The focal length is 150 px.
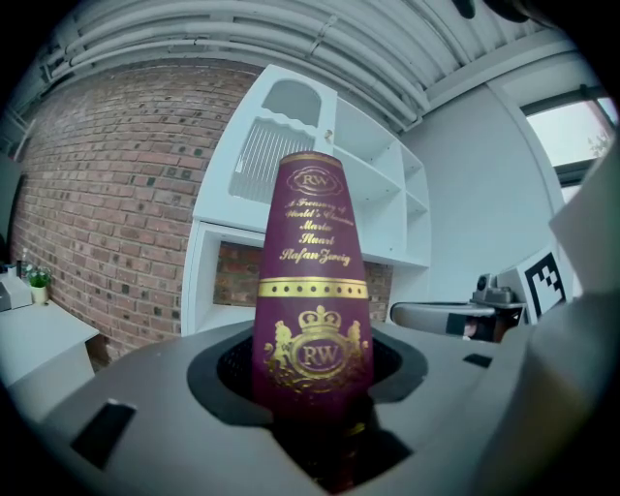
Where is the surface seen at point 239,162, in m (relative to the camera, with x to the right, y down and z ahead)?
(-0.163, -0.197, 0.292)

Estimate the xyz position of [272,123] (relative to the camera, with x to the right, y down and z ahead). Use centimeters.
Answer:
(-10.3, -34.2, 32.7)

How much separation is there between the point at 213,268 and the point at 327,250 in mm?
484

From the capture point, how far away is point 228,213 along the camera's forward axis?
275mm

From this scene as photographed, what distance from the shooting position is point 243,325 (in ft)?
0.274

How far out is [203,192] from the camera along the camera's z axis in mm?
254

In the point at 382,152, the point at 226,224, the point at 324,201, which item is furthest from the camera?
the point at 382,152

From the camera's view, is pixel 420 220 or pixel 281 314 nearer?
pixel 281 314

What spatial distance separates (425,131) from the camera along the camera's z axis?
0.957m

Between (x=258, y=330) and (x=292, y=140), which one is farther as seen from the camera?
(x=292, y=140)

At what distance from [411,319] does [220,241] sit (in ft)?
1.819

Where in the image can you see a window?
(572, 137)

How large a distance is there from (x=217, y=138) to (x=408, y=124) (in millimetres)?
1548

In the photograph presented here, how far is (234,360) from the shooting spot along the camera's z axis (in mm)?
60

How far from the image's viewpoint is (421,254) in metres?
0.693

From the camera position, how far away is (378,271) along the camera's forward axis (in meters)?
0.901

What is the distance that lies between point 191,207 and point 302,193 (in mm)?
640

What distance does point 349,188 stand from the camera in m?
0.644
